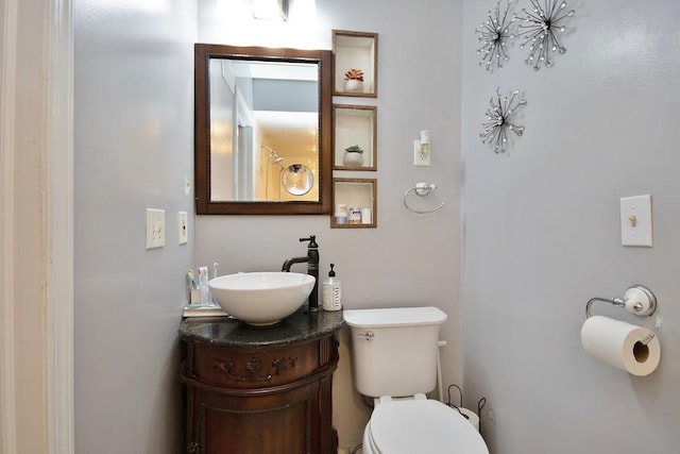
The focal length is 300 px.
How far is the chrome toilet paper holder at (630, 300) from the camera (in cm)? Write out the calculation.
Endpoints: (587, 301), (657, 300)
Real span ≈ 17.1 cm
Apparent span = √((657 − 587)² + (301 − 300)²) = 70 px
Depth = focal length × real span ÷ apparent span = 300 × 17.1 ÷ 70 = 73.3 cm
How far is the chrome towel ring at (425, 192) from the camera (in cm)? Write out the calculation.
Endpoints: (402, 199), (446, 199)
Real span ≈ 23.0 cm
Apparent span = 446 − 402 = 44 px
Depth = focal length × real span ÷ apparent span = 300 × 23.0 ÷ 44 = 156.8 cm
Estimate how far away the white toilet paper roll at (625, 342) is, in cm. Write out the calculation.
Endpoints: (580, 331), (660, 358)
Real span ≈ 19.8 cm
Apparent span = √((660 − 580)² + (358 − 331)²) = 84 px
Depth = focal length × real span ÷ apparent span = 300 × 19.8 ÷ 84 = 70.7 cm
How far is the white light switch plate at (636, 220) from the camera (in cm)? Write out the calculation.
Endpoints: (635, 195), (637, 246)
Real span ≈ 12.8 cm
Apparent span = √((637 − 635)² + (246 − 195)²) = 51 px
Depth = focal length × real span ÷ apparent span = 300 × 12.8 ÷ 51 = 75.3 cm
